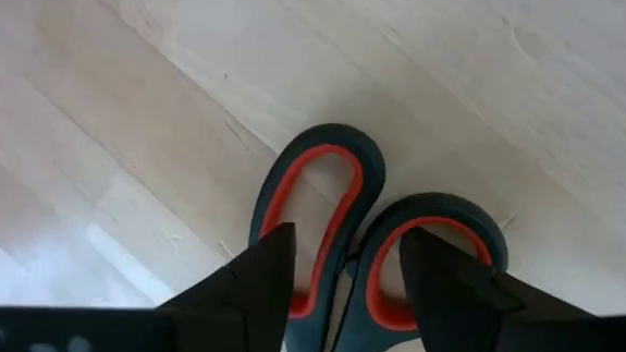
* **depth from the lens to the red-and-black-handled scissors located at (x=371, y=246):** 9 centimeters.
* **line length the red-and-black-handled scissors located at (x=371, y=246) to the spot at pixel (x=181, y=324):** 6 centimeters.
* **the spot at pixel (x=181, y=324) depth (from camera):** 4 centimeters.
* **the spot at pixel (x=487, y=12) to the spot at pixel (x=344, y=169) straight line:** 5 centimeters.
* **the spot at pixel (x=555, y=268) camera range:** 8 centimeters.
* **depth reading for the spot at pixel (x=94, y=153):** 11 centimeters.
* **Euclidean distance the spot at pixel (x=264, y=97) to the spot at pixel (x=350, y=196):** 3 centimeters.
